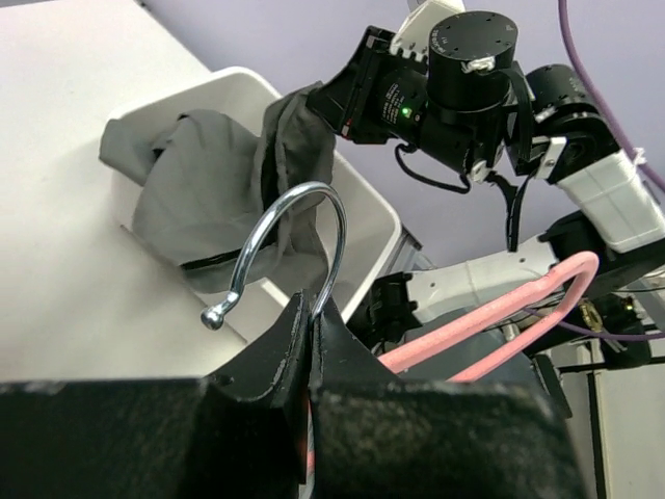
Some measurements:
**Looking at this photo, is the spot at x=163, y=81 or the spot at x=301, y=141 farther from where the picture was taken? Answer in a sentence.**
The spot at x=163, y=81 sits farther back.

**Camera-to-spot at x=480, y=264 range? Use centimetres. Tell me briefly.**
Roughly 54.7 centimetres.

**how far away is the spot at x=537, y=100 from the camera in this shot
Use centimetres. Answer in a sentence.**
The spot at x=537, y=100 sits about 31.6 centimetres away.

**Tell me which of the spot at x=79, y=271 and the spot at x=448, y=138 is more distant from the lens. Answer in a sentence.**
The spot at x=79, y=271 is more distant.

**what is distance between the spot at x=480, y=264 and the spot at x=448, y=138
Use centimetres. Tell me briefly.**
Estimated: 26.9 centimetres.

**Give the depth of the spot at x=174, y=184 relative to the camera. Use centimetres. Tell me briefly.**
Somewhere near 42.2 centimetres.

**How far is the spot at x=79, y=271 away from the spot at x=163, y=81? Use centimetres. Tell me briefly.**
Roughly 41.1 centimetres in a straight line.

